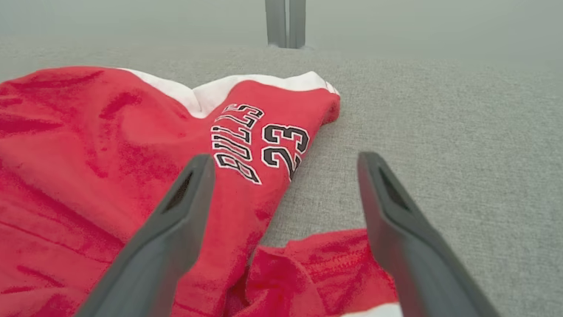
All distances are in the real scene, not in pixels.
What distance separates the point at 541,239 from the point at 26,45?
0.551 metres

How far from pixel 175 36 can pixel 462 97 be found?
24.23 inches

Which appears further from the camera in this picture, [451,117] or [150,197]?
[451,117]

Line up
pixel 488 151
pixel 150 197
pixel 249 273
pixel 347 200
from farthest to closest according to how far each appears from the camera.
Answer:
pixel 488 151 > pixel 347 200 > pixel 150 197 > pixel 249 273

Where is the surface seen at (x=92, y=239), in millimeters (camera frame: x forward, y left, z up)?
(188, 98, -42)

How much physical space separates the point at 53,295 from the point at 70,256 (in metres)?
0.040

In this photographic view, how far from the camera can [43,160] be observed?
8.03 inches

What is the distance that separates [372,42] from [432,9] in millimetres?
114

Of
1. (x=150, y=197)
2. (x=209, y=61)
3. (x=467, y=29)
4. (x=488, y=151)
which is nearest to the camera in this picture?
(x=150, y=197)

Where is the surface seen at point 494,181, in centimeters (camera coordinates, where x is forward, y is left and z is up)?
(23.0, -13.2, -1.4)

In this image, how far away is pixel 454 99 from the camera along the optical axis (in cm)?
30.5

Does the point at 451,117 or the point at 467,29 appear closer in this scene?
the point at 451,117

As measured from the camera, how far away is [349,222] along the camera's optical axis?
0.682 ft

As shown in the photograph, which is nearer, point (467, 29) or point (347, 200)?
point (347, 200)

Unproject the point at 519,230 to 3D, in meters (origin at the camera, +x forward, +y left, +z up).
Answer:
(0.203, -0.130, -0.039)

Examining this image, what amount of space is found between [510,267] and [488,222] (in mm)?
27

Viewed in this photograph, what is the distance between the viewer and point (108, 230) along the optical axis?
0.598ft

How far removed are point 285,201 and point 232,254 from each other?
2.56 inches

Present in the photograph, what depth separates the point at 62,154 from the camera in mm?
213

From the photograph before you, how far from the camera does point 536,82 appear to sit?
0.337 metres

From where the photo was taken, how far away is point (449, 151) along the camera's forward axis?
0.252 m

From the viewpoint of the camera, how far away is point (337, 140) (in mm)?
260

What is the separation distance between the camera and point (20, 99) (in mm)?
238
